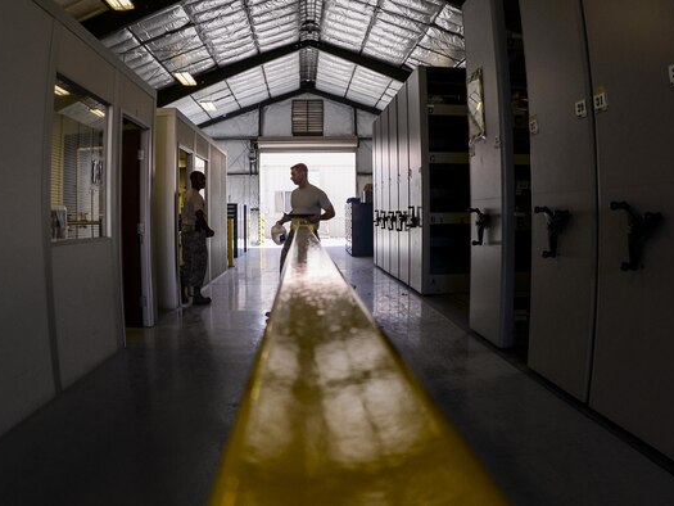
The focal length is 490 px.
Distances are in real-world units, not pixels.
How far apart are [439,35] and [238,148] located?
9512 mm

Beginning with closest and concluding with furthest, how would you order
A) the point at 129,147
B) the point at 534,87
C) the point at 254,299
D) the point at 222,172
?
1. the point at 534,87
2. the point at 129,147
3. the point at 254,299
4. the point at 222,172

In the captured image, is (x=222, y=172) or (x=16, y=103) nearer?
(x=16, y=103)

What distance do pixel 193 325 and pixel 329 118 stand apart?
14.1 m

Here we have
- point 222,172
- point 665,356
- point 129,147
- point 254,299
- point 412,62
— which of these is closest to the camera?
point 665,356

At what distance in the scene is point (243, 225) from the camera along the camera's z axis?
14705mm

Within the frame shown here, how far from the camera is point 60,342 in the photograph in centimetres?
300

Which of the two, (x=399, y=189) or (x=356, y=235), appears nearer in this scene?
(x=399, y=189)

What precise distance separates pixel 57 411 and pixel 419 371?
225cm

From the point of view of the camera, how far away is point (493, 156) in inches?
153

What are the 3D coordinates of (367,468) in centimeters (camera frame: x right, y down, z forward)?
(3, 19, 45)

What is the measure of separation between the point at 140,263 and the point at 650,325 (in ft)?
13.6

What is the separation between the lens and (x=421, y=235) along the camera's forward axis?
620 cm

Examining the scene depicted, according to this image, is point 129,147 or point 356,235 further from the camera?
point 356,235

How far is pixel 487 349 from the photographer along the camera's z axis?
3978mm

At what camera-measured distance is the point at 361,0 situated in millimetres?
9869

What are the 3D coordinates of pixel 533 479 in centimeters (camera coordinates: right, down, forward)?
(81, 93, 207)

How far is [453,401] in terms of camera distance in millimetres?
2937

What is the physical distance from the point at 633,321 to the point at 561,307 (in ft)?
2.02

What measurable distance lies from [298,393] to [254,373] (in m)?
0.08

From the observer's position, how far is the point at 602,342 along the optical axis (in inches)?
102

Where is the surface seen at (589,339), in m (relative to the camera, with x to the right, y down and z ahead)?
(1.34, 0.46, 2.68)

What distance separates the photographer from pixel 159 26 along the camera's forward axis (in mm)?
9028
